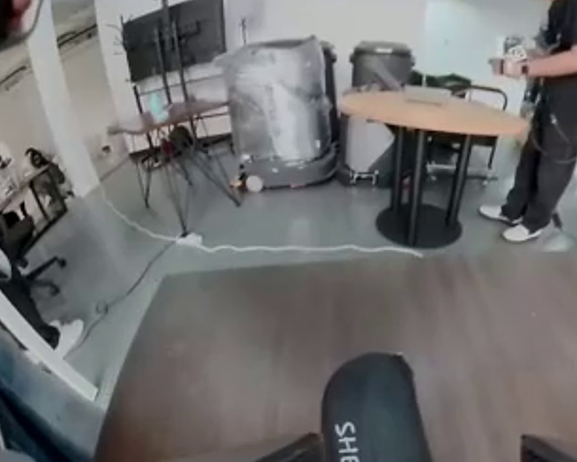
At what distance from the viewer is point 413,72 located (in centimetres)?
258.4

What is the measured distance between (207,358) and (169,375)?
0.042 m

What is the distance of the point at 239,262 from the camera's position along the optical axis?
178.1 centimetres

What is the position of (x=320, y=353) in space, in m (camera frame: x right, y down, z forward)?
(0.024, 0.111, 0.252)

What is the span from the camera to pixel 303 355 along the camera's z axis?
25.6 cm

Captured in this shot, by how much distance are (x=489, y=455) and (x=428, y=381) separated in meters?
0.080

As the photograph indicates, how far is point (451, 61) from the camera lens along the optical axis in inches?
204.82

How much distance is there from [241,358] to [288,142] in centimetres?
216.8

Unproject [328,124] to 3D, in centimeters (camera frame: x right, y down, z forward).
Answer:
(28.0, -87.6, 239.0)

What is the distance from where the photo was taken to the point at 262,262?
1.742m

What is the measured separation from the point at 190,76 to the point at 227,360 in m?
4.028

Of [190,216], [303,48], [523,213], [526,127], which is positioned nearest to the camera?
[526,127]

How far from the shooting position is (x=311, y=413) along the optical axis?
0.207 metres

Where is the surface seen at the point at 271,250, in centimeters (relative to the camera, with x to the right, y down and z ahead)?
(-10.4, 11.8, 182.1)

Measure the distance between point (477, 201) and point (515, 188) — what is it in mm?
418

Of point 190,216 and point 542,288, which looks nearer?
point 542,288

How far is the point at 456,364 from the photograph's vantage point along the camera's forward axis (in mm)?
201

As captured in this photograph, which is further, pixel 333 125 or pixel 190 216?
pixel 333 125

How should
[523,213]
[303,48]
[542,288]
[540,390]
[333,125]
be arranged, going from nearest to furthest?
[540,390], [542,288], [523,213], [303,48], [333,125]

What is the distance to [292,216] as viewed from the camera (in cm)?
211.2

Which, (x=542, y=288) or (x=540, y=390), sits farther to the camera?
(x=542, y=288)

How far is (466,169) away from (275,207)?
1.368 m

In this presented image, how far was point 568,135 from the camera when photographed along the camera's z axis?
97.7cm
